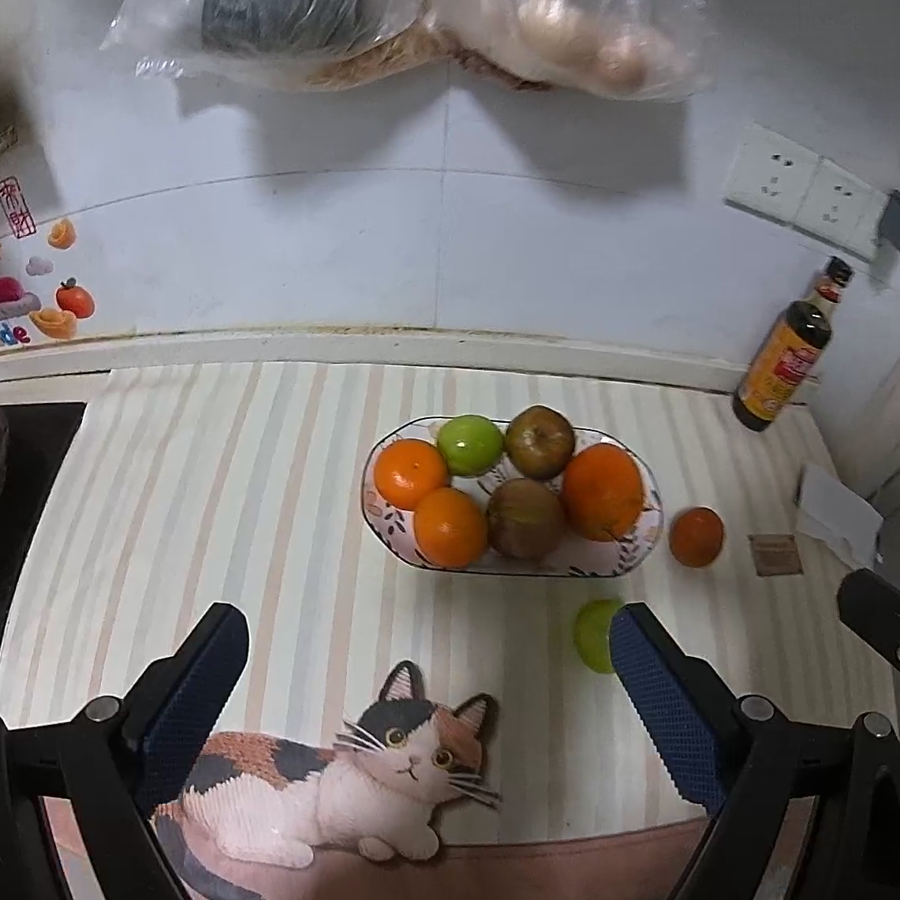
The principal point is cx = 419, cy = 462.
**What is the 3D position of the green apple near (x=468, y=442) relative to the camera, given as x, y, z in inches with axes x right, y down, z forward?**
(1.4, -1.0, 16.3)

